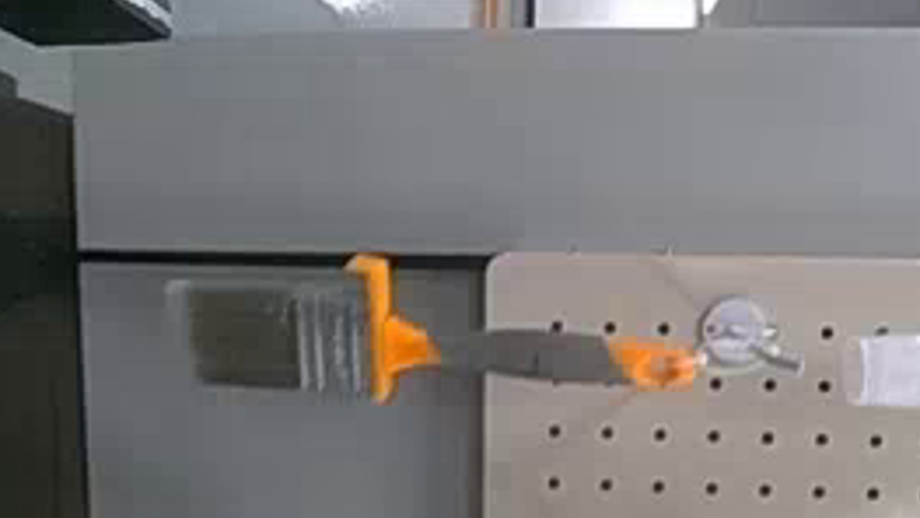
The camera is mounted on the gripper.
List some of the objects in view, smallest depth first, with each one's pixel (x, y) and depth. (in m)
orange gray paintbrush: [341, 334], 0.330 m
metal pegboard hook: [736, 337], 0.401 m

